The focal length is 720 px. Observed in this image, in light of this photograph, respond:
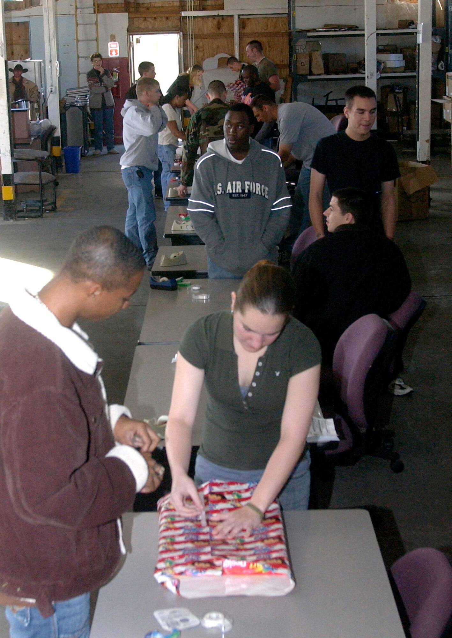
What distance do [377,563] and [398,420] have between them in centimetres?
242

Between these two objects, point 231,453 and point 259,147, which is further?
point 259,147

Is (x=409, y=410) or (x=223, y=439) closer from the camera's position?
(x=223, y=439)

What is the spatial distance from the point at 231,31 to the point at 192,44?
3.07ft

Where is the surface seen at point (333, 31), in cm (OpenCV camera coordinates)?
(233, -623, 1555)

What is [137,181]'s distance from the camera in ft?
21.2

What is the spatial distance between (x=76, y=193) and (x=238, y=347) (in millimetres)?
10009

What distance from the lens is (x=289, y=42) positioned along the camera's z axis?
16.5 m

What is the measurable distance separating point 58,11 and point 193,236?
13.3 metres

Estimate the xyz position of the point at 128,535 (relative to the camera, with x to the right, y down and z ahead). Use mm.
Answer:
(-264, 583, 1936)

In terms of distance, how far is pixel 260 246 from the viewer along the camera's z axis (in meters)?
4.00

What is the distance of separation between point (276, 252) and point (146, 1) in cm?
1434

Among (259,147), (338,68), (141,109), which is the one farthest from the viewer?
(338,68)

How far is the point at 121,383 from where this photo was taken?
15.3 ft

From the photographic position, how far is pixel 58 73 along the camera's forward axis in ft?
45.4

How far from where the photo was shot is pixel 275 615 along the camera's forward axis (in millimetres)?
1636

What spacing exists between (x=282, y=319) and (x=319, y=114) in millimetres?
4943

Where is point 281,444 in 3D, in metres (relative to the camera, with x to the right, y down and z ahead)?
(0.15, 0.35, 2.00)

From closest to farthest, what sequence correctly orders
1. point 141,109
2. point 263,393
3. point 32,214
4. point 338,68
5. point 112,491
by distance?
1. point 112,491
2. point 263,393
3. point 141,109
4. point 32,214
5. point 338,68

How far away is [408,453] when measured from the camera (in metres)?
3.80

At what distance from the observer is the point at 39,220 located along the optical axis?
969cm

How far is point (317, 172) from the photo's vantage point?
452cm

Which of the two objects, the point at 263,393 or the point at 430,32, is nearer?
the point at 263,393
